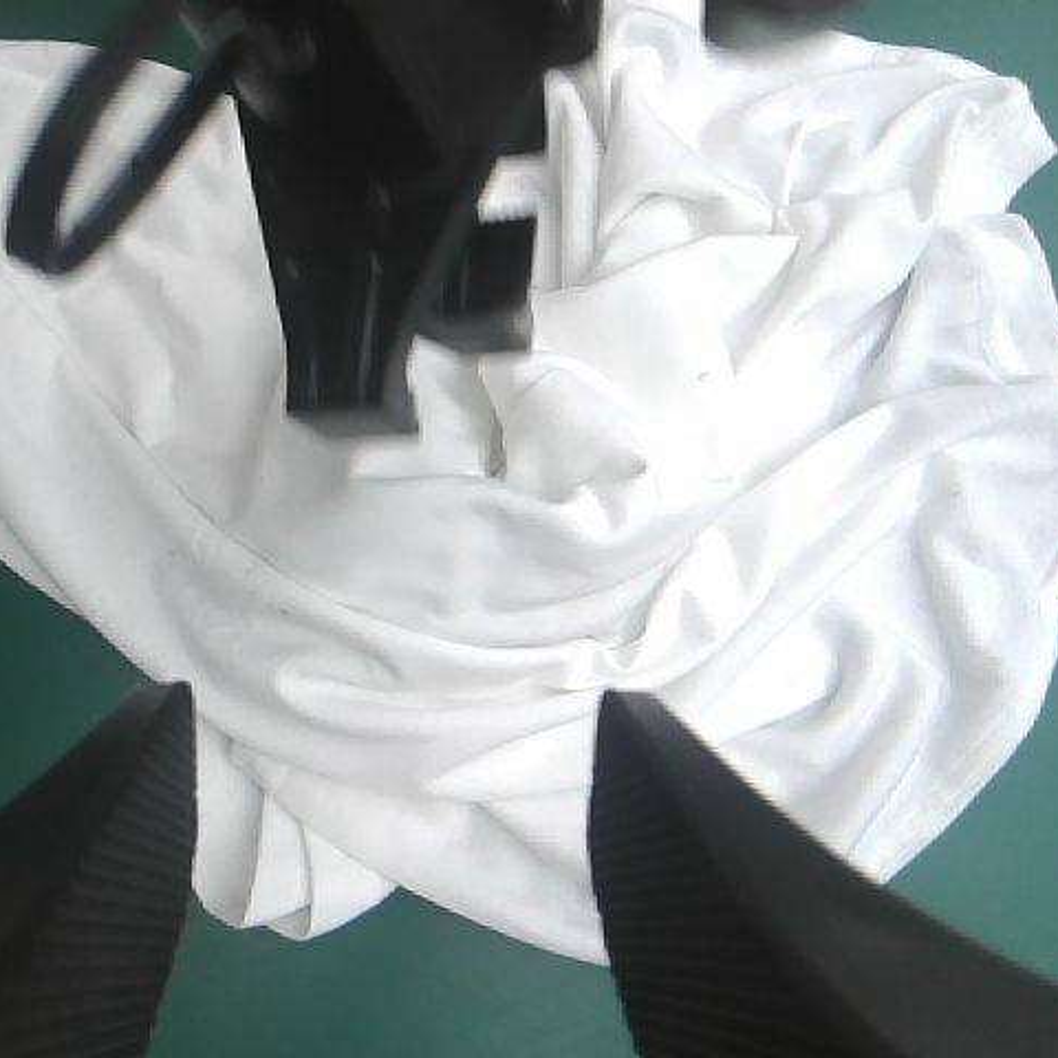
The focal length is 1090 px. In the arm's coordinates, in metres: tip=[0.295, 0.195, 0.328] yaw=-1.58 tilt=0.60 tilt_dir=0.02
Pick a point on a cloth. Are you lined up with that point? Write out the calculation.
Cloth: at (768, 490)
Spot straight below the gripper: (391, 748)
Offset right in the image ≈ 0.125 m
Offset up in the image ≈ 0.088 m
Image right, in the arm's axes = (cos(yaw), sin(yaw)) = (cos(-1.58), sin(-1.58)) = (-0.009, -1.000)
Image up, in the arm's axes = (-sin(yaw), cos(yaw)) = (1.000, -0.009)
Move = offset right × image right + offset up × image up = 0.125 × (-0.009, -1.000) + 0.088 × (1.000, -0.009) = (0.087, -0.126) m
Target = tip + move = (0.295, 0.195) + (0.087, -0.126) = (0.382, 0.069) m
Distance to move = √(0.087² + (-0.126)²) = 0.153 m
Lined up (within 0.02 m)? 0.153 ≥ 0.02, so no
